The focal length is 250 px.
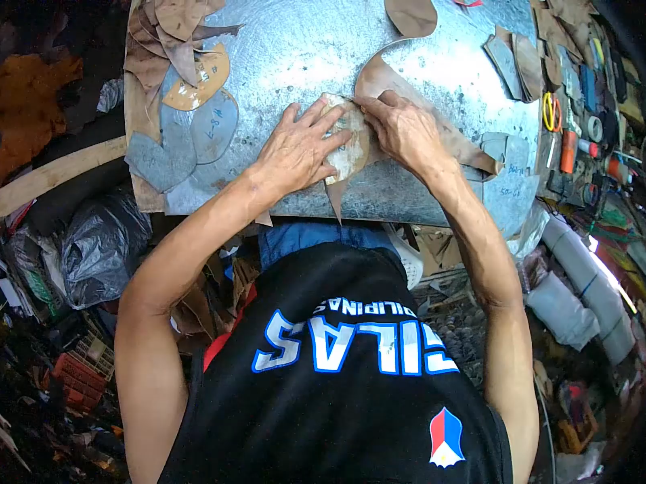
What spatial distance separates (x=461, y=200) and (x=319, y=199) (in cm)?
23.0

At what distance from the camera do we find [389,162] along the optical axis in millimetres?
390

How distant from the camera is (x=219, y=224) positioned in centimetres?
26.5

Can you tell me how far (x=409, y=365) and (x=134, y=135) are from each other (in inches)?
21.14

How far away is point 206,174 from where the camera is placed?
14.75 inches

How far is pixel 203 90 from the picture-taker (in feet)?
1.002

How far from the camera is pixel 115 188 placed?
2.796ft

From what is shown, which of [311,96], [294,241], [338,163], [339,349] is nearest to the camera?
[339,349]

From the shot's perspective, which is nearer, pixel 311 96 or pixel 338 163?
pixel 311 96

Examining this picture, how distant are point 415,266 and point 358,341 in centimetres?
70.0

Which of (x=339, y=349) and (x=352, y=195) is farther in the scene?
(x=352, y=195)

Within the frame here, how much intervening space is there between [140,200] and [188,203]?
116 mm

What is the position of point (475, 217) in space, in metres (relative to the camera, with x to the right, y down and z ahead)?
(0.194, -0.030, 0.272)

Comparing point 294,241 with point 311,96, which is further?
point 294,241

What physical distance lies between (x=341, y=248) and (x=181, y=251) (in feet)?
0.871

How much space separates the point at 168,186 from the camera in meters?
0.365

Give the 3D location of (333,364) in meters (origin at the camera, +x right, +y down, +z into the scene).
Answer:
(0.013, 0.118, 0.220)

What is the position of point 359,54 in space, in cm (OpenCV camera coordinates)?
(6.3, -28.9, 30.2)

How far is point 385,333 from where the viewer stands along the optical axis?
0.830 ft

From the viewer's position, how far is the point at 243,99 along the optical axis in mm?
326

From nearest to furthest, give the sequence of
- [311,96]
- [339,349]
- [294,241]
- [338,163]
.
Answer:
1. [339,349]
2. [311,96]
3. [338,163]
4. [294,241]

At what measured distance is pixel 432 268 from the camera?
61.11 inches

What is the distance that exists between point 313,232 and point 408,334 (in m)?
0.316
